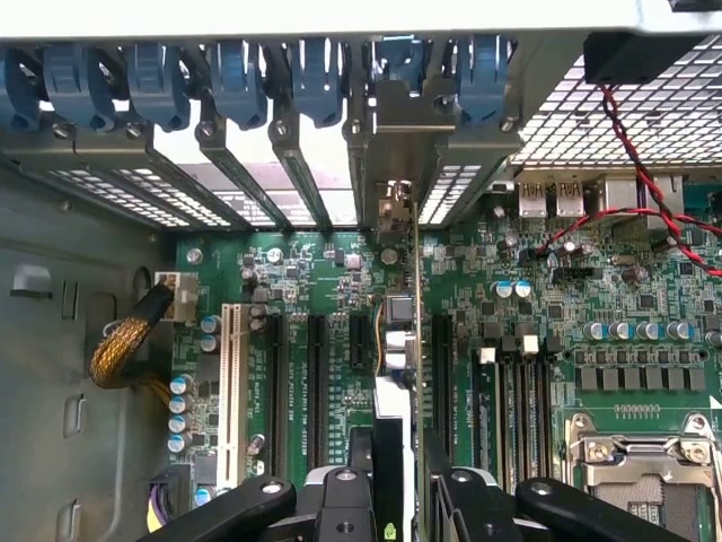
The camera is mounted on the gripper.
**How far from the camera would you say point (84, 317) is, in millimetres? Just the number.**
170

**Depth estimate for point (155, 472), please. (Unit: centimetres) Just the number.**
21.5

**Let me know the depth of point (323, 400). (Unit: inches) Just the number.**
8.7

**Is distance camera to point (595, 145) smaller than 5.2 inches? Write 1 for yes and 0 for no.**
0

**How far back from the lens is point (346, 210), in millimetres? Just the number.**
197

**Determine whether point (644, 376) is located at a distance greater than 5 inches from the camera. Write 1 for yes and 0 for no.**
1

